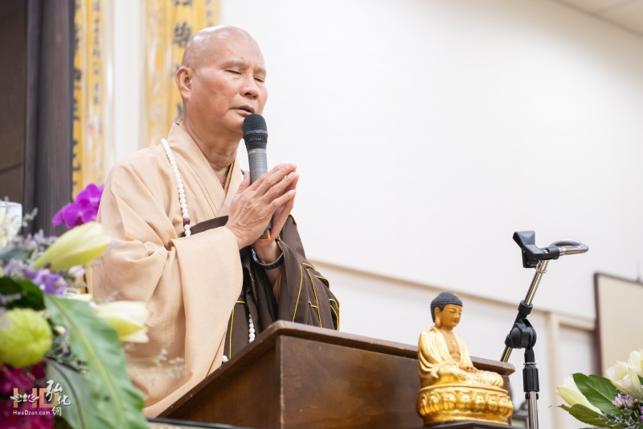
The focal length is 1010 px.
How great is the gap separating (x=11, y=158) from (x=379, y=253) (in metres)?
2.12

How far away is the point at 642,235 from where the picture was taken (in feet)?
22.4

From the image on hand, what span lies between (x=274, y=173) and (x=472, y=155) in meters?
3.70

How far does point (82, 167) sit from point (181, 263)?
192 centimetres

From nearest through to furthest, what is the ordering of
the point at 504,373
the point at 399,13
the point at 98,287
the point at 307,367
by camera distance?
the point at 307,367
the point at 504,373
the point at 98,287
the point at 399,13

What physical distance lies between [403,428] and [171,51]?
3132mm

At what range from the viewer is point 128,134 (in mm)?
4625

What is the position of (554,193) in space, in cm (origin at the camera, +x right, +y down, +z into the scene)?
(148, -13, 638)

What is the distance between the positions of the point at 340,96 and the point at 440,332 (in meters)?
3.79

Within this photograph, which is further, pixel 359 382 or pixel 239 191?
pixel 239 191

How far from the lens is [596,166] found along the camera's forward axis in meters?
6.71

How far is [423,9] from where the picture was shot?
6.05 metres

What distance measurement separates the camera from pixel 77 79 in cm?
423

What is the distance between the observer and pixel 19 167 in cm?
396

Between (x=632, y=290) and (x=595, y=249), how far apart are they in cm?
38

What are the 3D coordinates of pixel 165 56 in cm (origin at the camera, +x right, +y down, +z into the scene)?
(-71, -72, 461)

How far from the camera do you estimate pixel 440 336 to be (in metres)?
1.75

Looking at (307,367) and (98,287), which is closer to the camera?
(307,367)

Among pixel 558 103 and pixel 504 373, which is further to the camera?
pixel 558 103

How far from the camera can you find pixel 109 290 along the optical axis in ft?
7.80

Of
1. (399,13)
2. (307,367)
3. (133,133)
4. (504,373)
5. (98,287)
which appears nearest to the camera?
(307,367)

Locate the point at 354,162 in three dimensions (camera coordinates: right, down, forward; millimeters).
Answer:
(179, -281, 5418)

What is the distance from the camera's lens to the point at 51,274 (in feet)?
4.04
